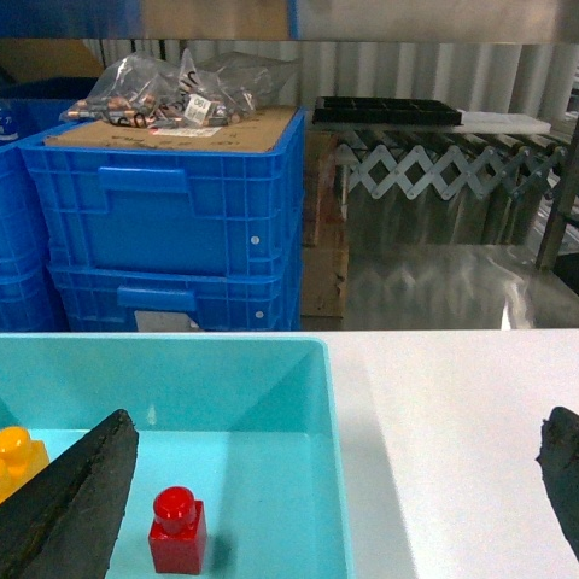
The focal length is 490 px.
- Does aligning the hand with the small glossy red plastic block near x=177, y=533 involve moving right?
- Nope.
- Determine whether the shallow turquoise plastic box near x=332, y=458 is within 440 mm of the end-effector fingertips.
- Yep.
- How much should the hand move up or down, in its own frame, to line up with the small glossy red plastic block near x=177, y=533?
- Down 213 mm.
- Estimate the camera's range to the small glossy red plastic block near x=177, y=533.
- 310 mm.
